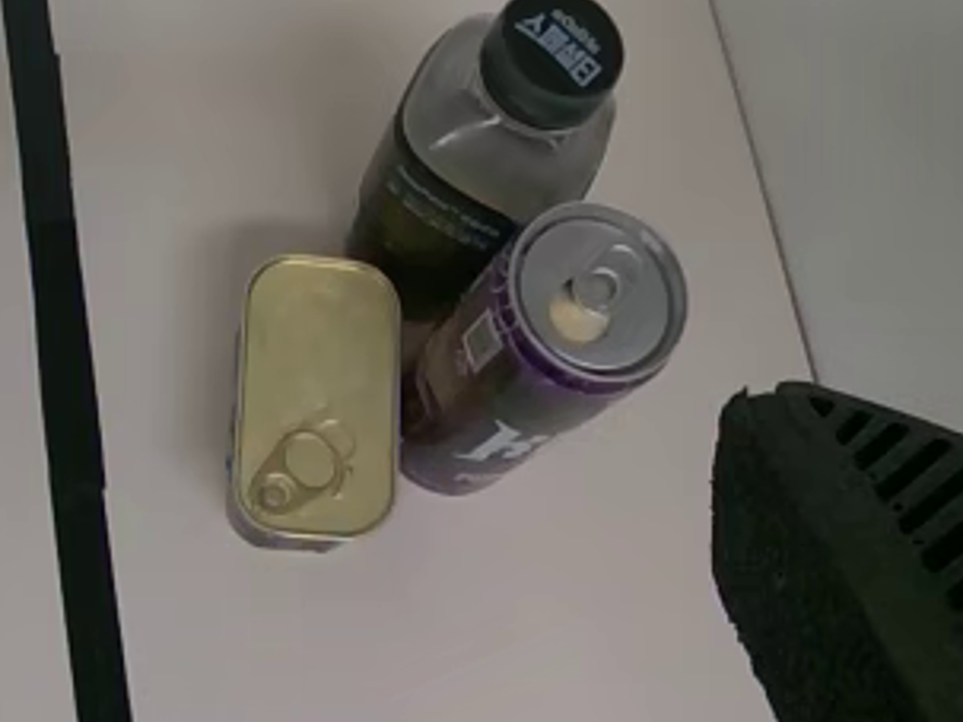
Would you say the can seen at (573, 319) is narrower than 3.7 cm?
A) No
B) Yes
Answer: A
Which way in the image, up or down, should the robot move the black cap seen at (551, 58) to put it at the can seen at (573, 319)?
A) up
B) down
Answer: B
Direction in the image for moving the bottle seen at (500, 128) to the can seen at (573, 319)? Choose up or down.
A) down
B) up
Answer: A
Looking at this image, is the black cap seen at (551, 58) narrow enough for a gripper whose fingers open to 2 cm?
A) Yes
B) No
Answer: B
